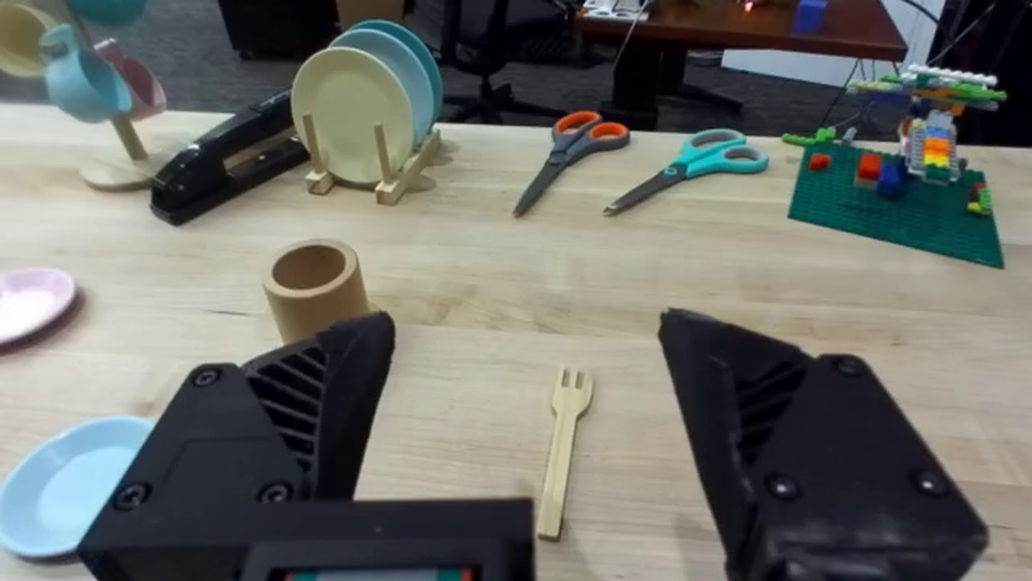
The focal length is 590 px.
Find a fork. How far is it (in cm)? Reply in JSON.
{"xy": [563, 449], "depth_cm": 32.7}
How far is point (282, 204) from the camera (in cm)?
52.2
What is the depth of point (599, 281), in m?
0.444
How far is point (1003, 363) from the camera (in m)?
0.383
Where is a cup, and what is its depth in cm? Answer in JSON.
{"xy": [316, 289], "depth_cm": 34.7}
